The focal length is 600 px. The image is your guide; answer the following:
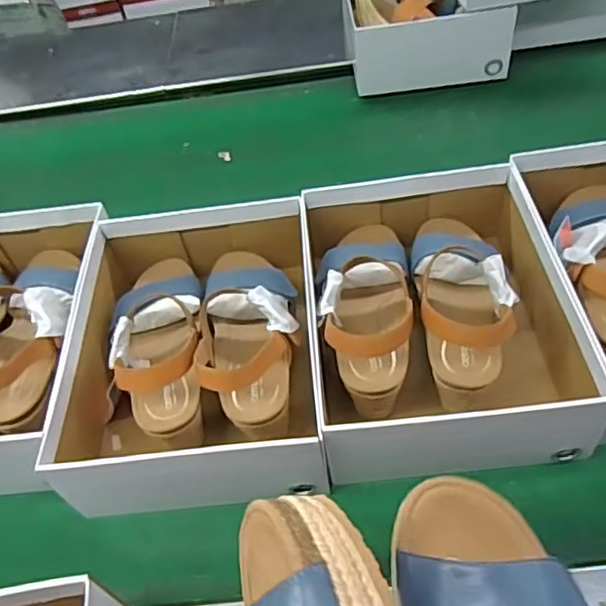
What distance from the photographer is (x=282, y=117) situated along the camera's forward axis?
94.7 cm

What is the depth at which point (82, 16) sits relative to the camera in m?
2.026

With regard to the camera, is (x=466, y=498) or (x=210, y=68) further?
(x=210, y=68)

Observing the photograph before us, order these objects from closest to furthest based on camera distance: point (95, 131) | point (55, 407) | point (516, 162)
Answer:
point (55, 407), point (516, 162), point (95, 131)

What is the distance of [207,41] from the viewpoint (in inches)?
45.03

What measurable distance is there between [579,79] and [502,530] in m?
0.824

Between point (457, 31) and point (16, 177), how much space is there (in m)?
0.757

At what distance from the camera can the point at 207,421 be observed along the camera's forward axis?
0.605 metres

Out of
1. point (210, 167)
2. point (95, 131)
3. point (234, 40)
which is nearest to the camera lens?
point (210, 167)

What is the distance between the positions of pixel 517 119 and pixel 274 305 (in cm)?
57.1

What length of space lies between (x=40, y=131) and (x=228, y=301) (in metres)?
0.608

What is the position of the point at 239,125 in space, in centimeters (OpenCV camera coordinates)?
(-10.0, -27.9, 93.7)

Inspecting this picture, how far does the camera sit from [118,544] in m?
0.556

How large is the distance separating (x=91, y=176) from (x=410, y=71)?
540 millimetres

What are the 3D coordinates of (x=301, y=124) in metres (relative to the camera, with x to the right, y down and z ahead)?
(-0.003, -0.281, 0.939)

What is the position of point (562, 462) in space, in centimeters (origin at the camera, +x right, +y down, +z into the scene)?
(22.8, 14.1, 53.3)

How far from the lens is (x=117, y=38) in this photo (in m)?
1.154

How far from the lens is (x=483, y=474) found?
528 millimetres

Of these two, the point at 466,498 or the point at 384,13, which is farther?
the point at 384,13

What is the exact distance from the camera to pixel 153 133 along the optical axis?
971mm

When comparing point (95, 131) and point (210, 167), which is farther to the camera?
point (95, 131)

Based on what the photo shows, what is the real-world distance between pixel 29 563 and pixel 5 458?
8.34 inches

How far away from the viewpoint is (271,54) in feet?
3.600
